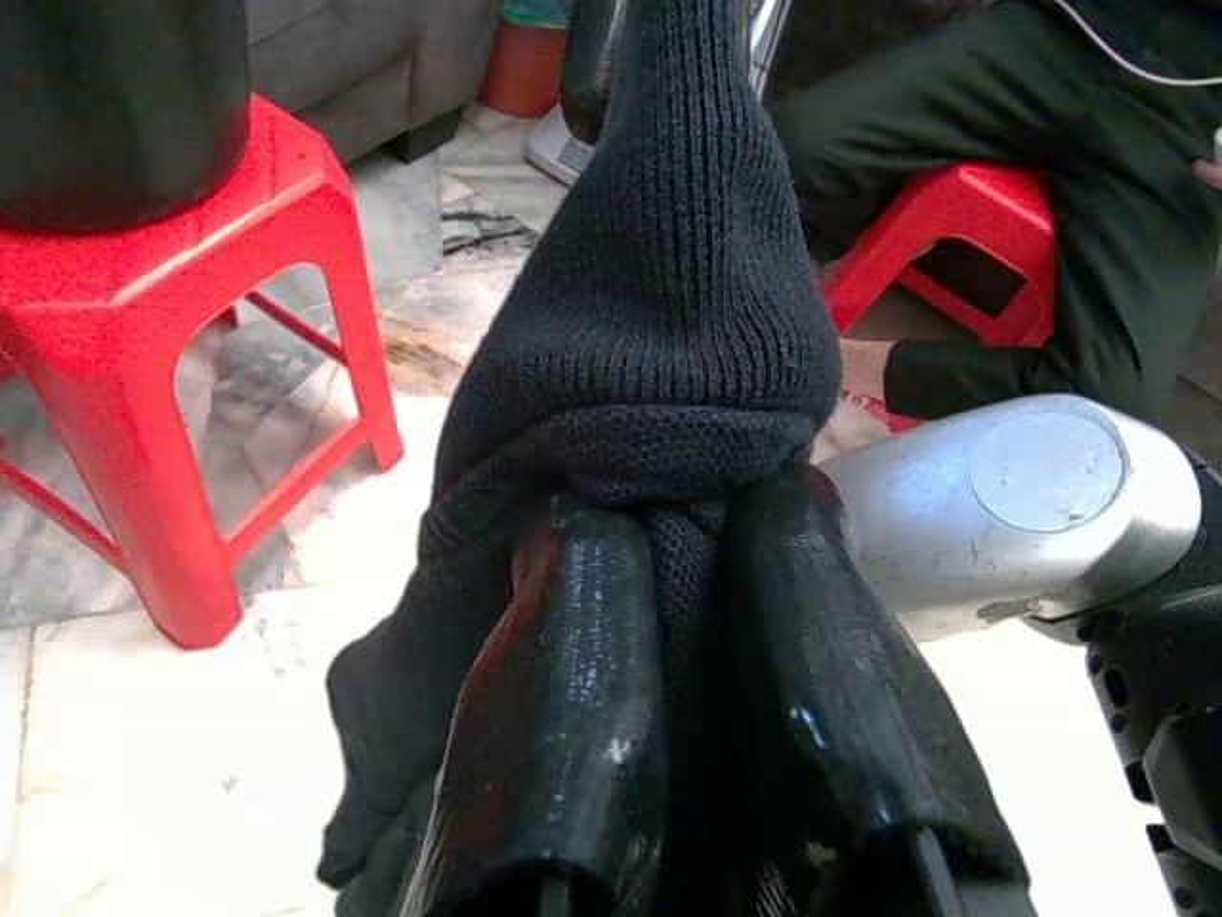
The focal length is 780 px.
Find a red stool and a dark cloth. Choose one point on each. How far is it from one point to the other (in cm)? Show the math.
Red stool: at (995, 209), depth ≈ 88.4 cm
Dark cloth: at (1007, 86), depth ≈ 83.4 cm
Gap across the image ≈ 11.7 cm
Depth gap = 88.4 − 83.4 = 5.0 cm
Distance = √(gap across the image² + depth gap²) = √(11.7² + 5.0²) = 12.7 cm
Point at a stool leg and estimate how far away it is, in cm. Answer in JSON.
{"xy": [134, 453], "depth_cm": 55.6}
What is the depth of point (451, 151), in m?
1.27
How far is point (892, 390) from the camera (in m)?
0.93
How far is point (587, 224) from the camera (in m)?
0.09
